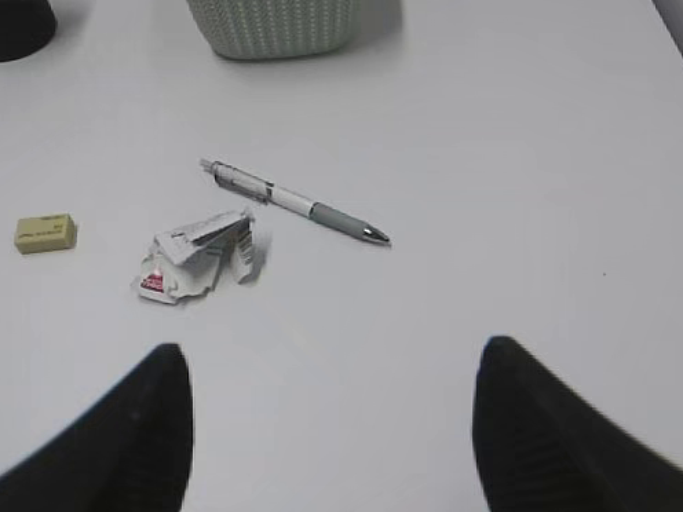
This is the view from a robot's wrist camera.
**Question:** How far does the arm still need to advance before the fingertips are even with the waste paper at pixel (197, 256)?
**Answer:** 26.8 cm.

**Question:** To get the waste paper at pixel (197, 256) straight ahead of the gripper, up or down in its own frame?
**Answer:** Down.

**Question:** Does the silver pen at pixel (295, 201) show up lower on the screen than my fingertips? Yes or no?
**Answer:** No.

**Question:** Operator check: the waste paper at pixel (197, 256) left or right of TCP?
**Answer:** Left.

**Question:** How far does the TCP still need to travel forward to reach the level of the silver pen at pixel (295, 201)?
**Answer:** 31.3 cm.

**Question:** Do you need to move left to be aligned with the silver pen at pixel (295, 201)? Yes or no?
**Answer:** Yes.

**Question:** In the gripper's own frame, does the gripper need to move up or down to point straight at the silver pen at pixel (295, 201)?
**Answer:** Down.

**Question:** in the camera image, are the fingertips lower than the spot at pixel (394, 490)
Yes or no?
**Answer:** No.

